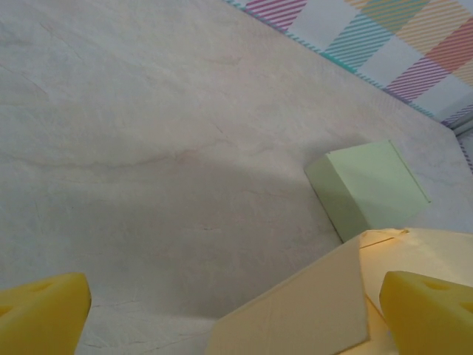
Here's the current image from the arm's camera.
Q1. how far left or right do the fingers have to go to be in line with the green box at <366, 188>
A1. 152 millimeters to the right

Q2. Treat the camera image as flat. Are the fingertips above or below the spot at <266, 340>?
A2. above

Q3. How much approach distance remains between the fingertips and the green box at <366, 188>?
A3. 220 millimeters

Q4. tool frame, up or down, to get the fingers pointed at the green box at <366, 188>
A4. down

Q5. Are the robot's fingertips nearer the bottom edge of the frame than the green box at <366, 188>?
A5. yes

